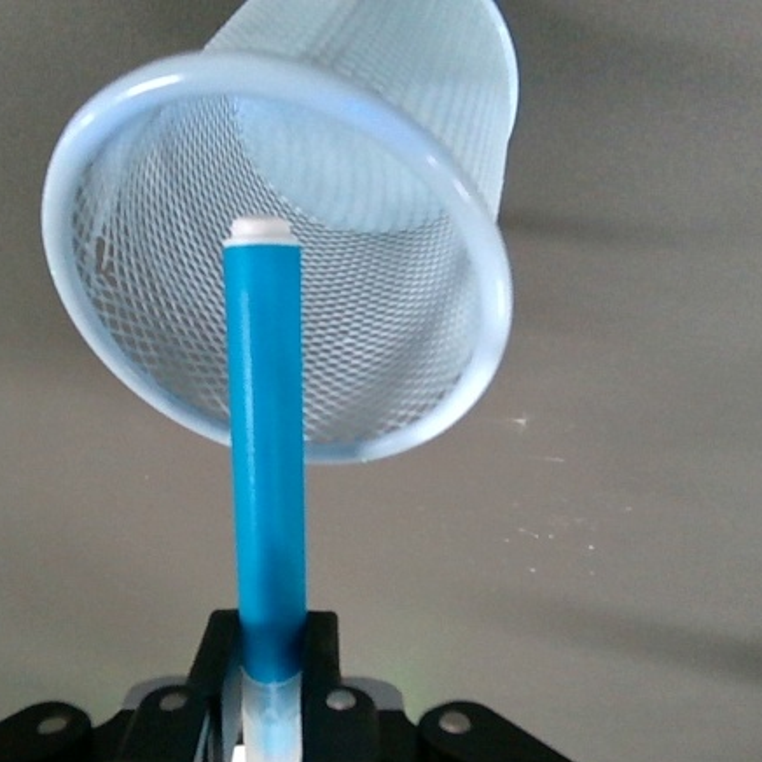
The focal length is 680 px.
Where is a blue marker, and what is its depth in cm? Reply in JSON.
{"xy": [261, 249], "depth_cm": 12.5}
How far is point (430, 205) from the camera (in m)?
0.199
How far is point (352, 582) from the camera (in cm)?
38.2
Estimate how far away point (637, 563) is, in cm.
31.1
